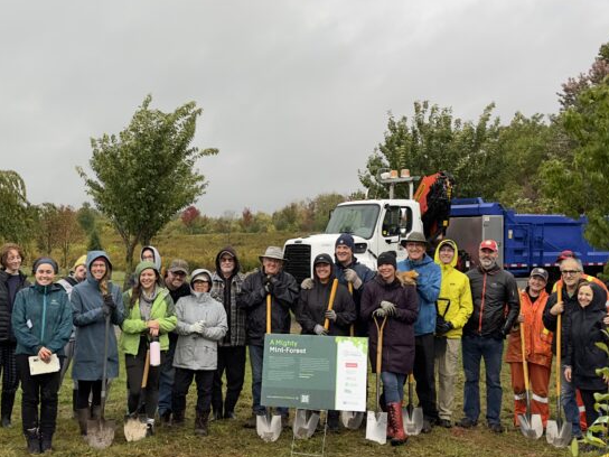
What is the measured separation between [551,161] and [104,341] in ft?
27.7

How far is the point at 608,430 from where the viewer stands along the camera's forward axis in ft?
24.0

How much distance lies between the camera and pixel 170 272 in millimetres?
7062

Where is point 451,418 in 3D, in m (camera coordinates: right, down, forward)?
(1.52, 2.00, 7.50)

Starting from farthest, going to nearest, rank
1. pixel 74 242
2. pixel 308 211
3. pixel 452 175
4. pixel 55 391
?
pixel 308 211, pixel 74 242, pixel 452 175, pixel 55 391

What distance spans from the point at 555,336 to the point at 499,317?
555 mm

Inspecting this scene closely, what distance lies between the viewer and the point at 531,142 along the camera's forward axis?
149 feet

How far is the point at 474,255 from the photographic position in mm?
15711

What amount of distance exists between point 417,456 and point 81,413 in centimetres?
317

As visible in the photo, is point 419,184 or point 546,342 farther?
point 419,184

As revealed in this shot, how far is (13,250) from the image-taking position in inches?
260

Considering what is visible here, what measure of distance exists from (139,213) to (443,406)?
15.7m

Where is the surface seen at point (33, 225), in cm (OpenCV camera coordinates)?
(-1115, -11, 2757)

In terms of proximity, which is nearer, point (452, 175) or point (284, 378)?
point (284, 378)

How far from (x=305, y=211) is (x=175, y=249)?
480 inches

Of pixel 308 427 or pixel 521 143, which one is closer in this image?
pixel 308 427

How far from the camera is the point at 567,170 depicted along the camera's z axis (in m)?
12.0

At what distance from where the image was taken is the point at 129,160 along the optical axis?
21.1m

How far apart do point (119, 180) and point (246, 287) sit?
15.3 metres

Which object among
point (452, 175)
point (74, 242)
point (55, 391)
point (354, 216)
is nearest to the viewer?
point (55, 391)

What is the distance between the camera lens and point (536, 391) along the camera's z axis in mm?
7197

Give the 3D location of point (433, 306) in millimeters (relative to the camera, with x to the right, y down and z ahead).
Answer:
(1281, 787, 7195)

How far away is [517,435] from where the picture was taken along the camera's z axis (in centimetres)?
726
